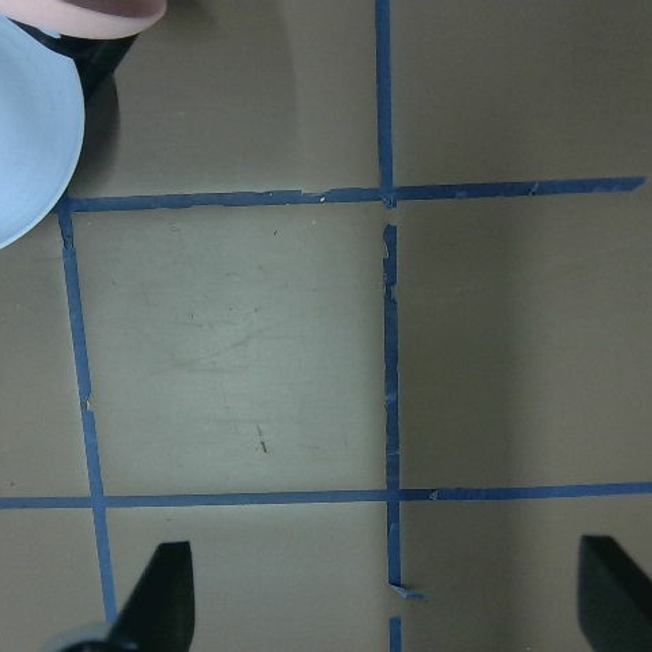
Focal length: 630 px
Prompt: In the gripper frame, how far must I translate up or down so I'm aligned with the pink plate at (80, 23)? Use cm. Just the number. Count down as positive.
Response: -19.4

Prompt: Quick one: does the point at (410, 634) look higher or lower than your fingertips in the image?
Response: lower

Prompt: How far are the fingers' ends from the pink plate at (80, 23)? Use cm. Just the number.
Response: 30.2

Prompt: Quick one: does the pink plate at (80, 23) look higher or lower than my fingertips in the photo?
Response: higher

